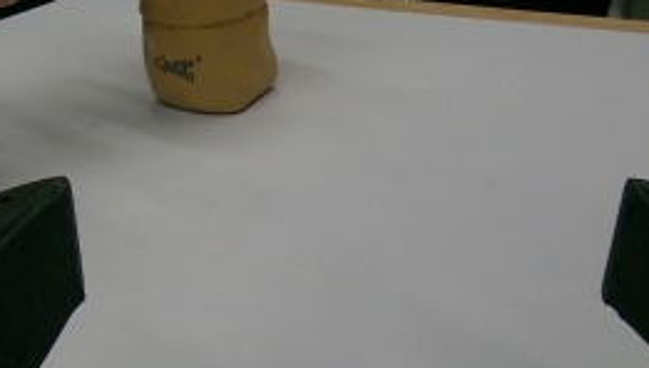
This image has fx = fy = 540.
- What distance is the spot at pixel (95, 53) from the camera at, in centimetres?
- Approximately 45.2 centimetres.
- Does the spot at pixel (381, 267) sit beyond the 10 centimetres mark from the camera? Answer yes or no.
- yes
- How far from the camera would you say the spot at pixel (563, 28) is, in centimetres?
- Maybe 40.6 centimetres.
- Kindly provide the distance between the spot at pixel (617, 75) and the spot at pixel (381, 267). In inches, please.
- Estimated: 8.7 inches.
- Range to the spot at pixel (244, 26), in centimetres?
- It's about 31.2 centimetres away.
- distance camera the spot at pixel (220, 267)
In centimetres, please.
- Roughly 21.6 centimetres.
